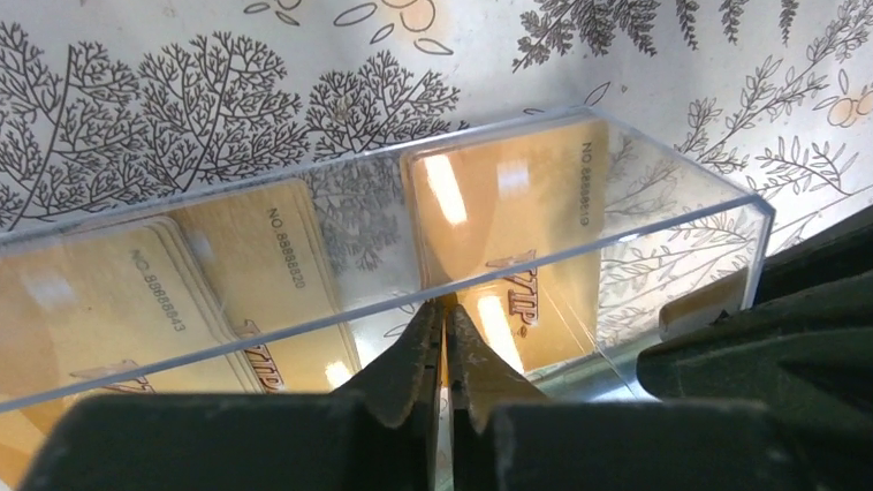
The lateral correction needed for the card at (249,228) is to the left.
